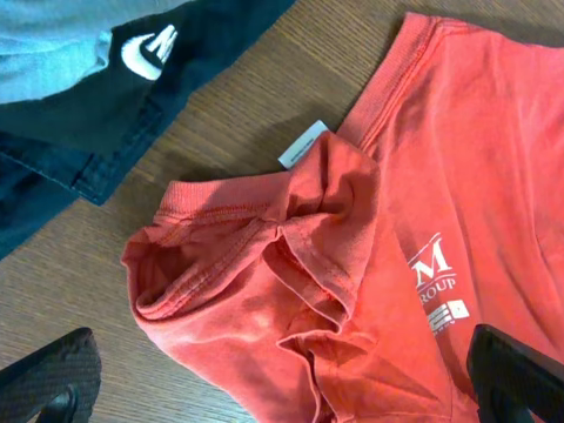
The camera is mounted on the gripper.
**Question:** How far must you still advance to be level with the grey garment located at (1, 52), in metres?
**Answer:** About 0.05 m.

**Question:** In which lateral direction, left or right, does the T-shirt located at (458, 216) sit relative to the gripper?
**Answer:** Right.

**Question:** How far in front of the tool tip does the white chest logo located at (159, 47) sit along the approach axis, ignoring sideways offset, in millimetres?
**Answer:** About 92 mm.

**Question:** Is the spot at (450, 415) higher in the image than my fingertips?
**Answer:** No.

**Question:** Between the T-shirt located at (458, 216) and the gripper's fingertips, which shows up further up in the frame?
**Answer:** The T-shirt located at (458, 216).

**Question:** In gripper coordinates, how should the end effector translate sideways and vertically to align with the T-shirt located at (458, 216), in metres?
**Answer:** Right: 0.12 m, down: 0.04 m.

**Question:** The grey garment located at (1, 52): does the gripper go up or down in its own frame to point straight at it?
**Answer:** Up.

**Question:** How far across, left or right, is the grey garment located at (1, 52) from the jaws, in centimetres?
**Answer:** Left: 8 cm.

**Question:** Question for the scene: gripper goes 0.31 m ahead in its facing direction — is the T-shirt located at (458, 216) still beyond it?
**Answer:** No.

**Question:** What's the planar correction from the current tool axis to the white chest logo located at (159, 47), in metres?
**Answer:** Left: 0.05 m, up: 0.06 m.

